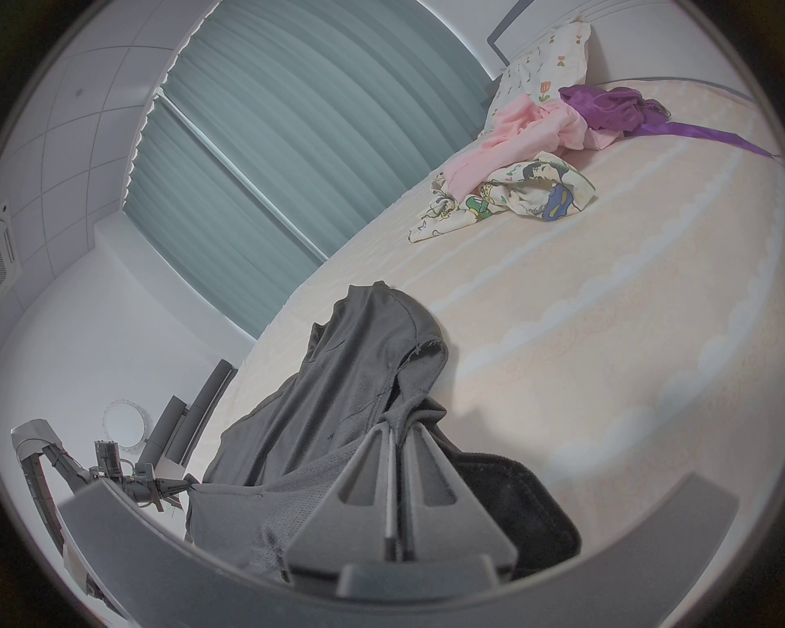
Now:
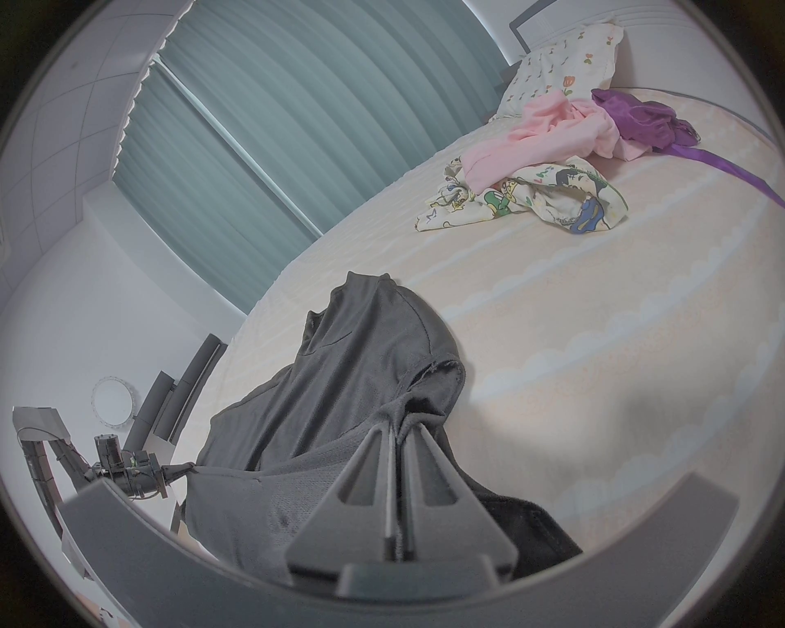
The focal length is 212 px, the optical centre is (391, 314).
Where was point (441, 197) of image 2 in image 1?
[430, 210]
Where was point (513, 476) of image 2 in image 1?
[498, 444]
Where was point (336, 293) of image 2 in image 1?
[339, 306]
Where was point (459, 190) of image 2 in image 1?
[446, 201]
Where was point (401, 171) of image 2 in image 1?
[399, 192]
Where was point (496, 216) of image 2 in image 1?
[479, 219]
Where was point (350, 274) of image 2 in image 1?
[351, 287]
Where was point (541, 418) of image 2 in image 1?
[521, 384]
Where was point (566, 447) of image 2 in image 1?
[548, 408]
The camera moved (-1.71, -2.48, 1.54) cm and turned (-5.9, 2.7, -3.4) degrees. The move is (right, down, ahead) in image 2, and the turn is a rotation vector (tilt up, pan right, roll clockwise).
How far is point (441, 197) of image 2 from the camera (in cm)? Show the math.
Same point in image 1: (430, 210)
Lens distortion: too large to triangulate
Estimated depth ≈ 32.4 cm
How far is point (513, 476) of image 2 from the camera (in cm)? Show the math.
Same point in image 1: (498, 444)
Lens distortion: too large to triangulate
Estimated depth ≈ 8.3 cm
